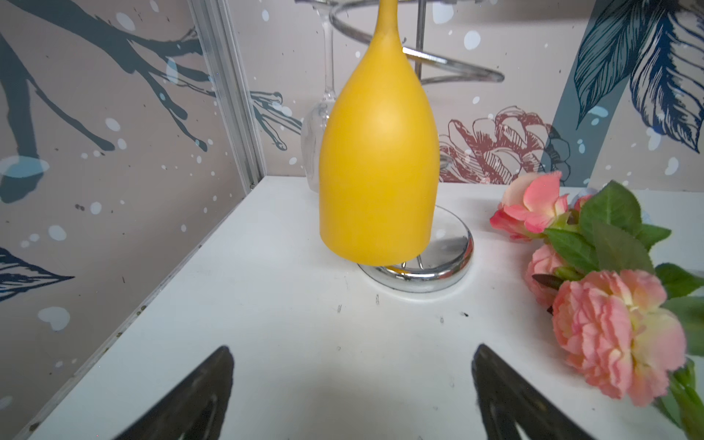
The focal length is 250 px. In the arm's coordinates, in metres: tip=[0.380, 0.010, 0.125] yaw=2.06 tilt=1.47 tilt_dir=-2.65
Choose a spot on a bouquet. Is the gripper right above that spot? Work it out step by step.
Bouquet: at (627, 316)
Going straight down, the gripper lands: below the picture
Gap right in the picture ≈ 0.175 m
Gap up in the picture ≈ 0.046 m
Picture right, in the arm's axes = (cos(yaw), sin(yaw)) = (cos(2.06), sin(2.06)) = (-0.470, 0.883)
Picture up, in the arm's axes = (-sin(yaw), cos(yaw)) = (-0.883, -0.470)
Move = gap right * picture right + gap up * picture up = 0.175 * (-0.470, 0.883) + 0.046 * (-0.883, -0.470) = (-0.123, 0.133) m
Goal = tip + move = (0.380, 0.010) + (-0.123, 0.133) = (0.257, 0.143) m
Distance to move = sqrt((-0.123)^2 + 0.133^2) = 0.181 m
Lined up (within 0.02 m)? 0.181 >= 0.02, so no
